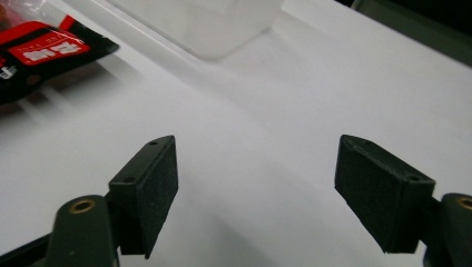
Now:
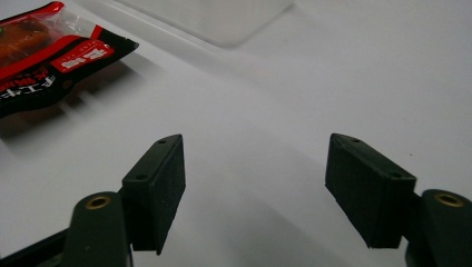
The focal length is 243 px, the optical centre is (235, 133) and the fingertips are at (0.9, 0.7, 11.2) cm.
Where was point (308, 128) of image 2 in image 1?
[289, 144]
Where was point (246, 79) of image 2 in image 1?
[226, 95]
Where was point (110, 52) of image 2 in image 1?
[85, 50]
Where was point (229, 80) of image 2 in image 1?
[210, 94]
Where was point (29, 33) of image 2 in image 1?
out of view
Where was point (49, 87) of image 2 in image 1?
[8, 79]
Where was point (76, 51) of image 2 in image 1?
[41, 41]
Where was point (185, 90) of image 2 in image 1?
[165, 99]
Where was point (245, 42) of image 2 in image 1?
[225, 58]
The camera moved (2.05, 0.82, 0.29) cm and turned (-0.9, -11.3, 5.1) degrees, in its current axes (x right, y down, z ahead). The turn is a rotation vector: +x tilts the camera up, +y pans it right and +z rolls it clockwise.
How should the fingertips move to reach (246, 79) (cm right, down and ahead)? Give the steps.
Same point in image 1: (226, 95)
Lens distortion: small
Without the rotation = (226, 95) rotated by (0.9, 11.3, -5.1) degrees = (271, 89)
Disparity in x = 271 - 246 = 25 px
Pixels from centre = 271 - 235 = 36 px
Depth = (focal length × move right - pixels from centre × move ahead) / disparity = (243 × 2.05 - 36 × 0.29) / 25 = (498.15 - 10.44) / 25 = 487.71 / 25 = 19.5 cm
Right of the camera = (x - centre x) × depth / focal length = (246 - 235) × 19.5 / 243 = 0.9 cm
Down from the camera = (y - centre y) × depth / focal length = (79 - 133) × 19.5 / 243 = -4.3 cm
From the fingertips = (right, down, depth) - fingertips = (0.9, -4.3, 19.5) - (0.9, 0.7, 11.2) = (0.0, -5.0, 8.3) cm
Would closing now pinch that exact spot? no
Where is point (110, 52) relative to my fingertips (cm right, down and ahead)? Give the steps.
Same point in image 1: (85, 50)
Lens distortion: small
Without the rotation = (85, 50) rotated by (0.9, 11.3, -5.1) degrees = (138, 64)
Disparity in x = 138 - 110 = 28 px
Pixels from centre = 138 - 235 = -97 px
Depth = (focal length × move right - pixels from centre × move ahead) / disparity = (243 × 2.05 - (-97) × 0.29) / 28 = (498.15 - (-28.13)) / 28 = 526.28 / 28 = 18.8 cm
Right of the camera = (x - centre x) × depth / focal length = (110 - 235) × 18.8 / 243 = -9.7 cm
Down from the camera = (y - centre y) × depth / focal length = (52 - 133) × 18.8 / 243 = -6.3 cm
From the fingertips = (right, down, depth) - fingertips = (-9.7, -6.3, 18.8) - (0.9, 0.7, 11.2) = (-10.6, -7.0, 7.6) cm
Would closing now pinch that exact spot? no
